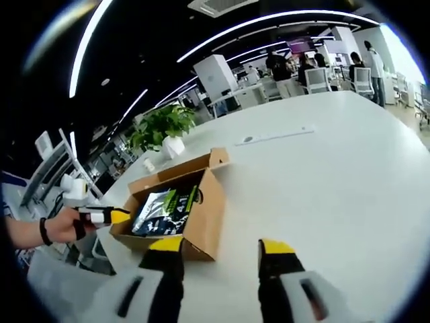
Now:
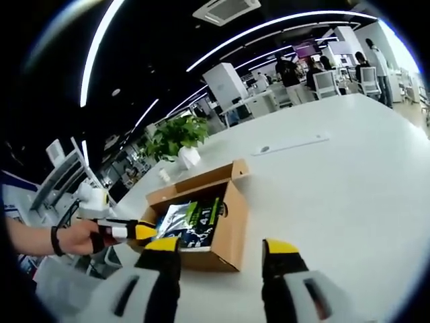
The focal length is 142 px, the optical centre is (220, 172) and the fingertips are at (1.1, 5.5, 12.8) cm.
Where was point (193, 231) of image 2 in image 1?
[170, 218]
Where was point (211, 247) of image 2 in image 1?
[184, 234]
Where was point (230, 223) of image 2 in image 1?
[204, 211]
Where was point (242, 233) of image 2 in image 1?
[218, 222]
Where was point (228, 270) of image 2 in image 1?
[203, 259]
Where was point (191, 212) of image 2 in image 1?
[169, 200]
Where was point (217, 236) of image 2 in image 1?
[190, 223]
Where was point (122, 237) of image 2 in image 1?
[100, 222]
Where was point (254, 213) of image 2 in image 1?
[233, 202]
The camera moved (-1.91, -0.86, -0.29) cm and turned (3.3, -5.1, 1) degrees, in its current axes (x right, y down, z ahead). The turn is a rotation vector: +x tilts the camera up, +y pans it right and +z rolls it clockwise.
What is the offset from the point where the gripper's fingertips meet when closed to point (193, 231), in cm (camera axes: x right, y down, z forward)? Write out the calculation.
Match in image 1: (170, 218)
Lens distortion: small
Without the rotation = (170, 218) rotated by (-3.3, 5.1, -1) degrees = (184, 227)
Parallax in x = 184 - 193 = -9 px, too small to triangulate
Estimated depth: about 23.8 cm
Right of the camera: about -4.9 cm
Down from the camera: about 10.6 cm
From the fingertips = (right, down, depth) - fingertips = (-4.9, 10.6, 23.8) - (1.1, 5.5, 12.8) = (-6.0, 5.1, 11.0) cm
Between the fingers? no
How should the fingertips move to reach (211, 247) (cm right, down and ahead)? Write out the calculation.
Match in image 1: (184, 234)
Lens distortion: too large to triangulate
Estimated depth: about 16.4 cm
Right of the camera: about -1.2 cm
Down from the camera: about 9.6 cm
From the fingertips = (right, down, depth) - fingertips = (-1.2, 9.6, 16.4) - (1.1, 5.5, 12.8) = (-2.3, 4.1, 3.6) cm
Between the fingers? no
